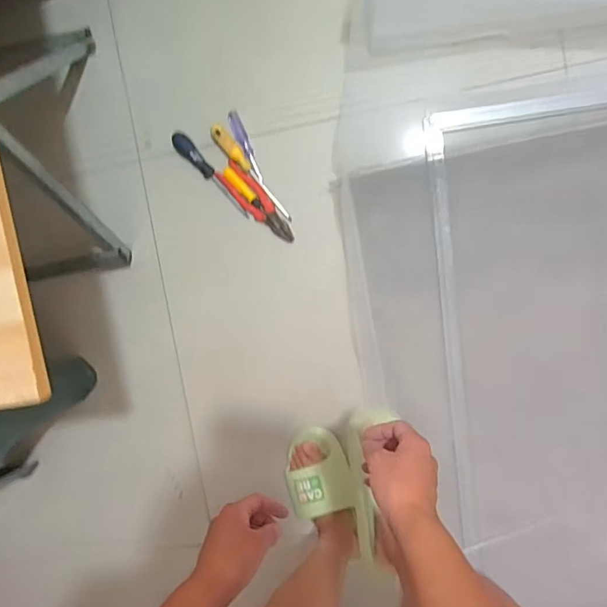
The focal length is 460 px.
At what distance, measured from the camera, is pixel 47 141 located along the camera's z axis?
92.8 centimetres

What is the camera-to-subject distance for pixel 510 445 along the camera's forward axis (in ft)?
3.057

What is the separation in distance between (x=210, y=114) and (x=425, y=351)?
2.128 ft

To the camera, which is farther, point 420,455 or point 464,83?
point 464,83

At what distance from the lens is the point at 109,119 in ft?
2.947

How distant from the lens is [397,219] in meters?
0.869

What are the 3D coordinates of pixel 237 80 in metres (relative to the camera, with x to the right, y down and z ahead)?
(-0.141, -0.474, 0.952)

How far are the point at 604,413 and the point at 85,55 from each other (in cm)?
124.2

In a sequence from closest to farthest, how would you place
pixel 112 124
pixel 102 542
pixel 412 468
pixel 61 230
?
pixel 412 468
pixel 61 230
pixel 112 124
pixel 102 542

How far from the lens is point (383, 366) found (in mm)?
896

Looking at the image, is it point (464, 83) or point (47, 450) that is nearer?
point (464, 83)

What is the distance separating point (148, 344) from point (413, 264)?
0.558m

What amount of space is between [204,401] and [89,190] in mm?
490

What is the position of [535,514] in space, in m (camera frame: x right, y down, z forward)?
(0.451, 0.409, 0.938)

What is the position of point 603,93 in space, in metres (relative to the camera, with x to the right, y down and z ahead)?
(0.528, -0.371, 0.808)

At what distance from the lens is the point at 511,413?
92.2 cm

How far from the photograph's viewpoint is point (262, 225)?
0.906 meters

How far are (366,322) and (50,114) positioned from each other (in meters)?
0.769

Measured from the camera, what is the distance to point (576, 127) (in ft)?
2.741

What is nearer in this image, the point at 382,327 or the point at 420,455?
the point at 420,455

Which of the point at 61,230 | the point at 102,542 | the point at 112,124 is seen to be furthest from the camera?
the point at 102,542

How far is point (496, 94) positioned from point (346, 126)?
0.284m

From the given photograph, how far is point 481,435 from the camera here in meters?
0.914
